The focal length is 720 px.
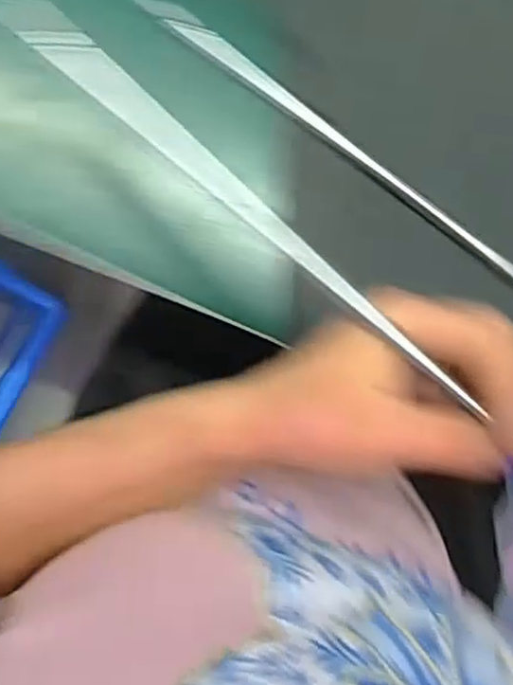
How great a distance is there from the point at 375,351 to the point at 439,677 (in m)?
0.118

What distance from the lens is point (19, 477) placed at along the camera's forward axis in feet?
1.017

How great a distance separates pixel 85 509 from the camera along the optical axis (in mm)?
321

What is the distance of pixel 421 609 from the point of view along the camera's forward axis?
29.9 cm

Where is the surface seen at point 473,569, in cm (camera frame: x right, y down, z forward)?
(13.3, 13.8, 46.3)

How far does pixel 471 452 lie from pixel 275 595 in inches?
3.49

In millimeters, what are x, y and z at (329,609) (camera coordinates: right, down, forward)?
(27, 99, 282)

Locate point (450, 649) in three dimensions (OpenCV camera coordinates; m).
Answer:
(0.072, 0.114, 0.285)

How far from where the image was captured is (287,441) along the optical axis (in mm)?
269

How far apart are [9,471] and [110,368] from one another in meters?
0.320

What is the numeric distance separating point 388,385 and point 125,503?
13.5cm

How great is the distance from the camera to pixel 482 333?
0.890ft

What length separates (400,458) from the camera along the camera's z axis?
0.265 m

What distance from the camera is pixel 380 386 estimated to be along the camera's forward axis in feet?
0.869

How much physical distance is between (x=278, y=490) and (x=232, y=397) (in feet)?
0.410

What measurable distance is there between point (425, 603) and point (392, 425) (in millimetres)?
89

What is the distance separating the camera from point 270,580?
0.909ft

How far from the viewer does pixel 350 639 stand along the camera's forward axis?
0.894ft
